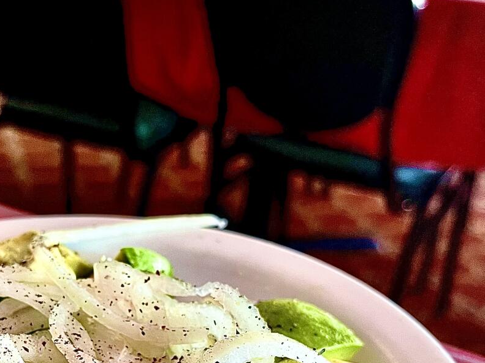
> Order the black dining chair seen at [313, 50] and the chair leg seen at [455, 242] by distance to the camera: which is closest? Answer in a sentence.
For the black dining chair seen at [313, 50] versus the chair leg seen at [455, 242], closer to the camera is the black dining chair.
